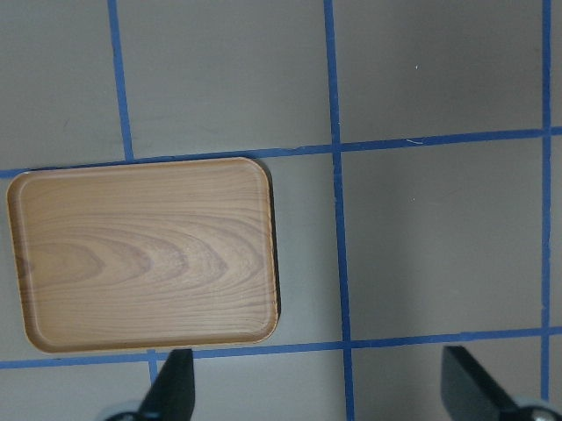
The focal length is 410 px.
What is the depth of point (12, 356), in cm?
51.2
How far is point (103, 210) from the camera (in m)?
0.487
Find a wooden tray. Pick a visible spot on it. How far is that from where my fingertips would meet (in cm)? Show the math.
Where the fingertips would meet: at (315, 357), depth ≈ 16.0 cm
Wooden tray: at (145, 254), depth ≈ 49.3 cm
Forward = object depth - fingertip depth = 49.3 - 16.0 = 33.3 cm
Right of the fingertips ≈ -18.0 cm
Down from the fingertips ≈ -0.6 cm
Total distance = √(forward² + right² + down²) = √(33.3² + (-18.0)² + (-0.6)²) = 37.9 cm
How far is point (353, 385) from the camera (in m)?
0.510
